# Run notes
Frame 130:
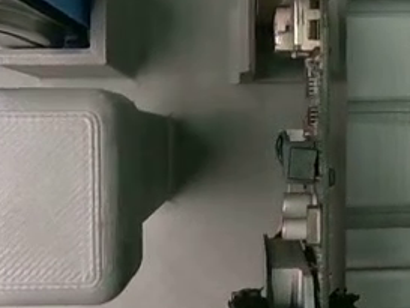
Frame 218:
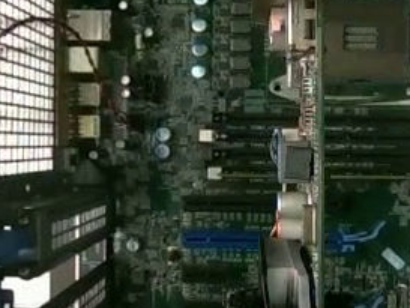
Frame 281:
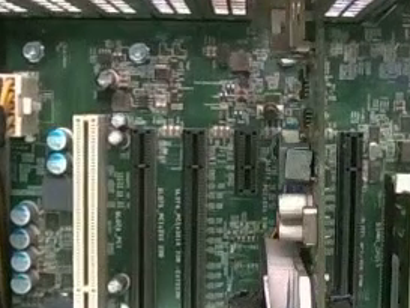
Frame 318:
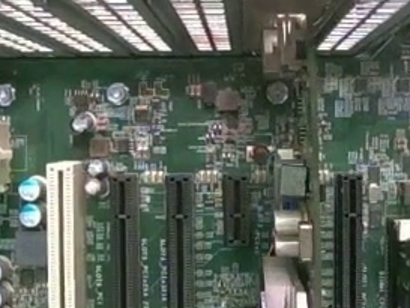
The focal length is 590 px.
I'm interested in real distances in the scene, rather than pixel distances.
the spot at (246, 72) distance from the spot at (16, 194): 97 millimeters
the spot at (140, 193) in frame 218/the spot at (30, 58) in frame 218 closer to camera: the spot at (30, 58) in frame 218
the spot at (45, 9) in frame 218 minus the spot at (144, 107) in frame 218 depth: -46 millimeters
